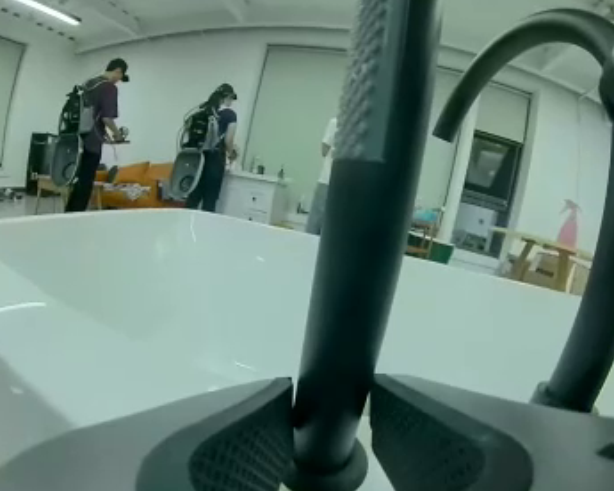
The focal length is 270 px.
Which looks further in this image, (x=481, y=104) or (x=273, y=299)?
(x=481, y=104)

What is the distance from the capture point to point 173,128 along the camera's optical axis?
126.04 inches

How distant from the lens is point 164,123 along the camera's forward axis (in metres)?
3.206

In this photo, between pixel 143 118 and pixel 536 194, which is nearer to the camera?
pixel 536 194

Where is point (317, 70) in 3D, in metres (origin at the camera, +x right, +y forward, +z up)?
(0.105, 2.916, 2.112)

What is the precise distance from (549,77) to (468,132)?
124.6 cm

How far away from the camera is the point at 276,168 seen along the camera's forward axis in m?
3.131

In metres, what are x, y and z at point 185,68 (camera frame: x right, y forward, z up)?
(-1.632, 3.088, 2.354)

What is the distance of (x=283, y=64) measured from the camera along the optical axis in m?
2.973

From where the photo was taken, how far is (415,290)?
2.143 feet

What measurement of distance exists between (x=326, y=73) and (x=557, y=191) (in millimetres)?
3132

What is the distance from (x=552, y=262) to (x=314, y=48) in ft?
11.183

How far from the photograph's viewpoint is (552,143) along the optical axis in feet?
7.847

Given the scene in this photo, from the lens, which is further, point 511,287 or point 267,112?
point 267,112

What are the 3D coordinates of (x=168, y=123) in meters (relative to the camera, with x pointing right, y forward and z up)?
(-1.837, 3.200, 1.605)

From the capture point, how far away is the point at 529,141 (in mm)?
2500

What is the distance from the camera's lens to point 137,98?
320.1 cm

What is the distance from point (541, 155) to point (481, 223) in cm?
112.8

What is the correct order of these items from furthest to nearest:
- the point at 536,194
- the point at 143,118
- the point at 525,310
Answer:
the point at 143,118, the point at 536,194, the point at 525,310

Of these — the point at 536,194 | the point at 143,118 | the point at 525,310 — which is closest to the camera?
the point at 525,310

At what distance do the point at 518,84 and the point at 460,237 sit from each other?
6.714ft

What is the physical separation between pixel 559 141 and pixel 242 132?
3.888 meters

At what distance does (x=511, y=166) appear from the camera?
2.659m
